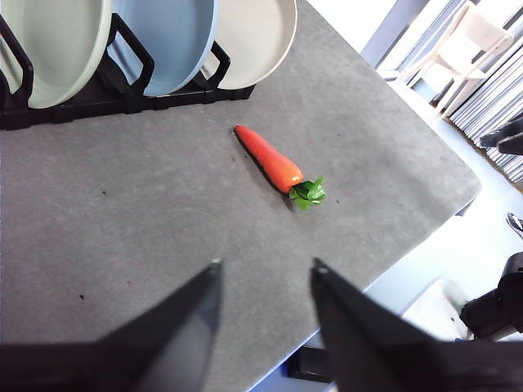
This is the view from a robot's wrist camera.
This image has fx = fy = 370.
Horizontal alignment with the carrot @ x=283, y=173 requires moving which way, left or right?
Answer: right
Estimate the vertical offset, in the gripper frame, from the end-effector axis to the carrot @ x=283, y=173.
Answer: 8.4 cm down
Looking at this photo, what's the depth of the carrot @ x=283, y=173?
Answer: about 53.5 cm
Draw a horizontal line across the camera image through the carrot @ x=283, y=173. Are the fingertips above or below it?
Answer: below
